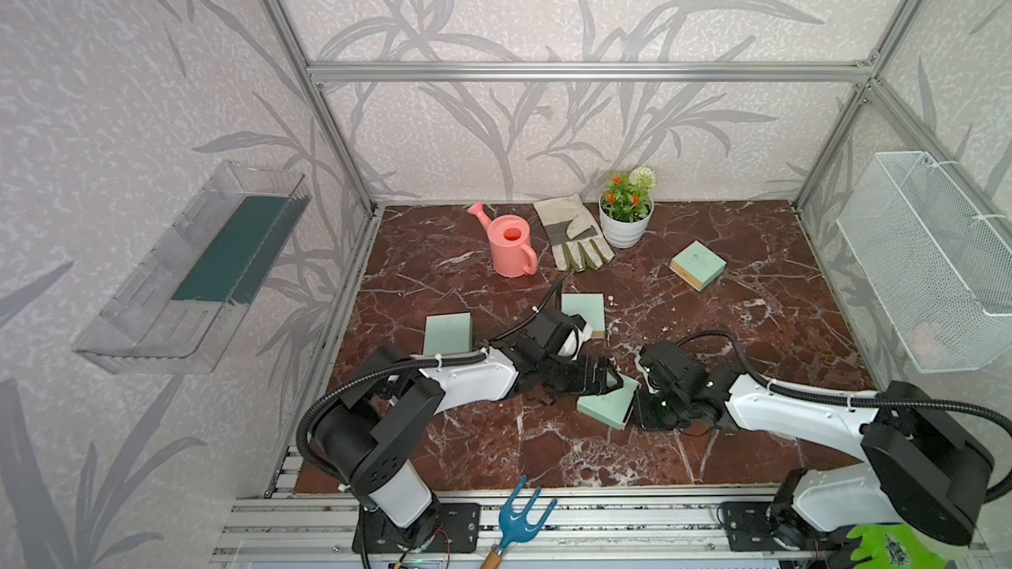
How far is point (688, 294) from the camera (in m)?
1.055
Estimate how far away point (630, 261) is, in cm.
111.2
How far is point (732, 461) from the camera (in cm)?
82.2
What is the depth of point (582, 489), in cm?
79.9
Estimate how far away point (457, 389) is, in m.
0.536
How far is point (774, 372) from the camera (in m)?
0.932
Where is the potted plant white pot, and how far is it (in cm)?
(626, 204), 102.4 cm
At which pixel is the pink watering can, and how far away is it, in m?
(513, 255), 1.023 m
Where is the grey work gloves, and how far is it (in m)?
(577, 245), 1.130 m
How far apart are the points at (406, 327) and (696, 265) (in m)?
0.675
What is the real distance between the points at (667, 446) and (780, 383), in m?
0.345
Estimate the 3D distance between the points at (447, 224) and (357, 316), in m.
0.318
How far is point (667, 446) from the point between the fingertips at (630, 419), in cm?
7.9
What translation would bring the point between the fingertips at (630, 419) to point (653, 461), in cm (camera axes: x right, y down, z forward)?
3.5, 6.3, -3.5
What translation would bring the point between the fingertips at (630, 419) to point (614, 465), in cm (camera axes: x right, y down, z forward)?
-3.6, 6.7, -4.1
